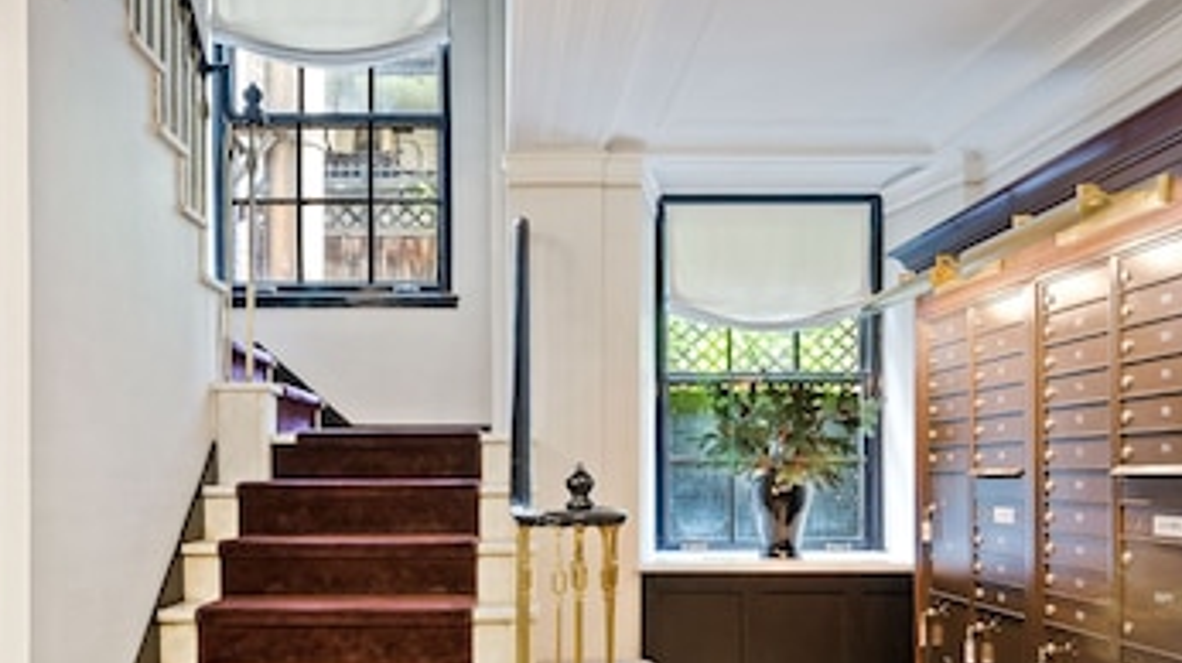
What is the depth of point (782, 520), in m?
5.246
